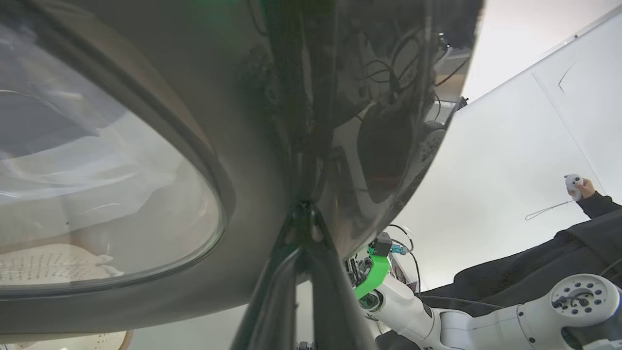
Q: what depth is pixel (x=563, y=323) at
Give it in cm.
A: 28.4 cm
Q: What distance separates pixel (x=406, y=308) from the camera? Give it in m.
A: 0.367 m
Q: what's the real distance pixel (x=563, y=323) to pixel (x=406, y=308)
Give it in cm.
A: 19.7 cm
